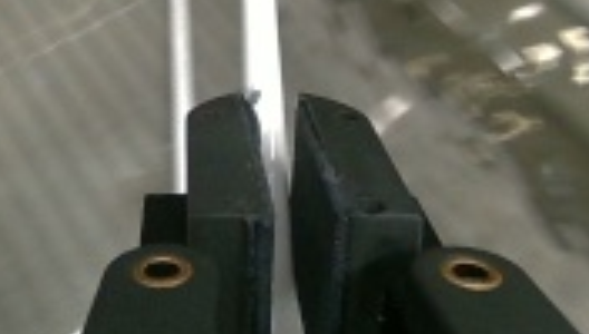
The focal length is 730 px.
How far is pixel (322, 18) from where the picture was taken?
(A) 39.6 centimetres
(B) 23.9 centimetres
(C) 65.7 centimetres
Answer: (B) 23.9 centimetres
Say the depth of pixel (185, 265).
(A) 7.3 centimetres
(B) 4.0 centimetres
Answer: (A) 7.3 centimetres
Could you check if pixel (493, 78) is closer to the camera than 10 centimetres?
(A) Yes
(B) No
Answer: (B) No
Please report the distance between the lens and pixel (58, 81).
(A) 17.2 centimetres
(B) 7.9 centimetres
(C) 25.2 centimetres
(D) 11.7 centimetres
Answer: (C) 25.2 centimetres
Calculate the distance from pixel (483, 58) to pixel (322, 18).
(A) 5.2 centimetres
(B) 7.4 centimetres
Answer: (A) 5.2 centimetres
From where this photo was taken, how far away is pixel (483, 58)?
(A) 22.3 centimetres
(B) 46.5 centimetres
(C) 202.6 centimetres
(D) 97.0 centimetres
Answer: (A) 22.3 centimetres
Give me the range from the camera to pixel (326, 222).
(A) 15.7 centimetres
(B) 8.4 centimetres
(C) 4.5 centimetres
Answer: (B) 8.4 centimetres
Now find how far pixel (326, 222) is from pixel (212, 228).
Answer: 1.3 centimetres
